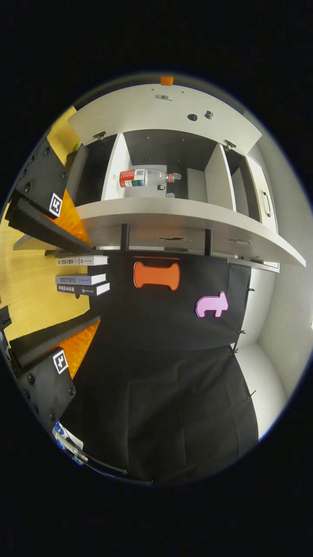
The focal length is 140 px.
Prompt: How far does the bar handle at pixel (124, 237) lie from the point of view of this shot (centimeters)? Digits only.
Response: 13.1

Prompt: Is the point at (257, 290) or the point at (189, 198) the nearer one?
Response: point at (189, 198)

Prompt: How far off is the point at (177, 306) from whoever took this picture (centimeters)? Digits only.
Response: 84.8

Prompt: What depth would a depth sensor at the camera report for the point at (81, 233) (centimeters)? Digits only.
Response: 11.2

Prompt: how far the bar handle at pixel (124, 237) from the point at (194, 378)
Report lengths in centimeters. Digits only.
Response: 96.8

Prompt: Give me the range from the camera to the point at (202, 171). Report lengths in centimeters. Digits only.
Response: 54.3

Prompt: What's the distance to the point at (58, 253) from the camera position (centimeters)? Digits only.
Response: 38.7

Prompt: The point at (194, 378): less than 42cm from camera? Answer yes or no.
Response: no

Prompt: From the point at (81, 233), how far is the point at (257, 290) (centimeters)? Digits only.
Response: 129.1

